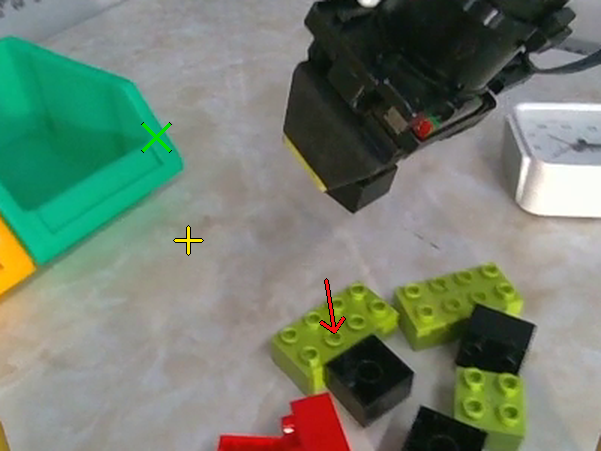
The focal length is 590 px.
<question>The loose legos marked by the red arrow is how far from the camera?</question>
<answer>30.6cm</answer>
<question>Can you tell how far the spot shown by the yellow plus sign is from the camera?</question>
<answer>39.2cm</answer>
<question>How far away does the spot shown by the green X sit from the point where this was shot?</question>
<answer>39.9cm</answer>
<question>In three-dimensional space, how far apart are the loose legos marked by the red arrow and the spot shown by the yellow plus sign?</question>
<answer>13.5cm</answer>
